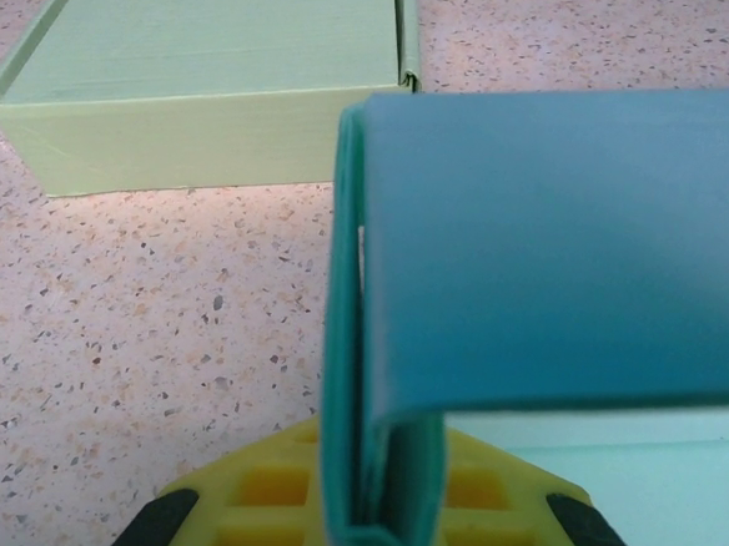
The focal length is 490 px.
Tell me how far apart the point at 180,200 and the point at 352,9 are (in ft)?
0.326

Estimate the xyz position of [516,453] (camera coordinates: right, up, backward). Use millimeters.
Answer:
(40, -47, -128)

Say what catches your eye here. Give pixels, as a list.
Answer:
- doubled teal wall (383,463)

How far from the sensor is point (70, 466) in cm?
13.6

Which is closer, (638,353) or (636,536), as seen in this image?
(638,353)

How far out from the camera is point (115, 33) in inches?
7.27

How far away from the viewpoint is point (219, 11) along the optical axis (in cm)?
18.8

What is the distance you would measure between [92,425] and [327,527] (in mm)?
116

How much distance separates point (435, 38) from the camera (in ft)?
0.781

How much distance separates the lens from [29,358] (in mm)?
156

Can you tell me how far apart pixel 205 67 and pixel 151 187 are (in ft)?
0.173

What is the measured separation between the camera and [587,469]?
0.126 metres

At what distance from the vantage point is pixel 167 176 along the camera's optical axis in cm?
18.7

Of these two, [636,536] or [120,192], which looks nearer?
[636,536]

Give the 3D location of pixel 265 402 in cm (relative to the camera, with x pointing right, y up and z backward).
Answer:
(-2.9, -3.8, -14.3)

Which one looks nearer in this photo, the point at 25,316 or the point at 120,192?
the point at 25,316

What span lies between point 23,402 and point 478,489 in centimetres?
14.3

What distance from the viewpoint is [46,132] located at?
0.170 meters
